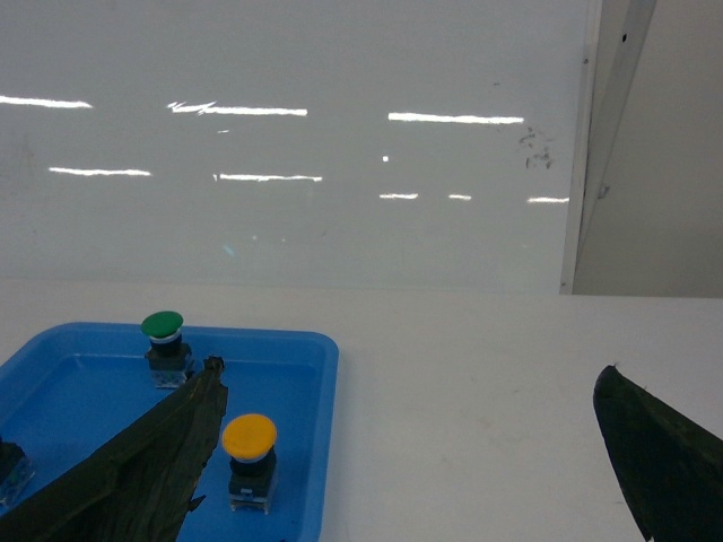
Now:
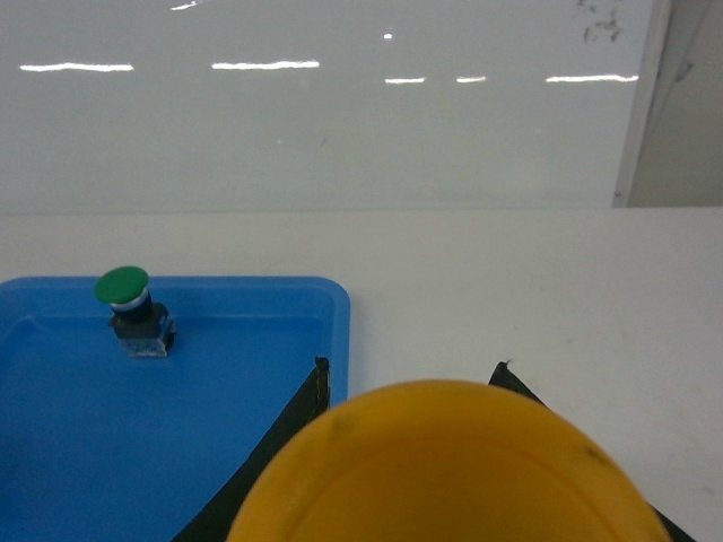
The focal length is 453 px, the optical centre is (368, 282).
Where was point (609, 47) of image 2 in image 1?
[545, 173]
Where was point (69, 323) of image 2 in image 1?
[105, 362]
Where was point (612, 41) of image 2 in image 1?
[547, 168]
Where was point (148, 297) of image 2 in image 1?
[180, 336]
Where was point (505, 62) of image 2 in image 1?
[467, 180]
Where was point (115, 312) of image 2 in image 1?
[153, 345]
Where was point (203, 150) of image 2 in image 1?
[226, 236]
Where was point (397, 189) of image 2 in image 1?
[381, 273]
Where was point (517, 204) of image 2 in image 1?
[481, 290]
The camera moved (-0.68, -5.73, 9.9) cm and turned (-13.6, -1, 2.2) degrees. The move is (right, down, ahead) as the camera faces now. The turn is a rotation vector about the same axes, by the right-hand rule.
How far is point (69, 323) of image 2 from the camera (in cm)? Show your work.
Same point in image 1: (105, 362)
Lens distortion: small
Corrected for the turn = (105, 362) rotated by (13.6, 1, -2.2) degrees = (121, 263)
Parallax in y = 263 - 323 = -60 px
Pixels from centre = 263 - 282 = -19 px
Depth = (focal length * move down - pixels from centre * move ahead) / parallax = (453 * (-5.73) - (-19) * 9.9) / (-60) = (-2595.69 - (-188.1)) / (-60) = -2407.59 / (-60) = 40.1 cm
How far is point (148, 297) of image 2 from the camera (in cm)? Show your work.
Same point in image 1: (180, 336)
Lens distortion: small
Corrected for the turn = (180, 336) rotated by (13.6, 1, -2.2) degrees = (190, 235)
Parallax in y = 235 - 297 = -62 px
Pixels from centre = 235 - 282 = -47 px
Depth = (focal length * move down - pixels from centre * move ahead) / parallax = (453 * (-5.73) - (-47) * 9.9) / (-62) = (-2595.69 - (-465.3)) / (-62) = -2130.39 / (-62) = 34.4 cm
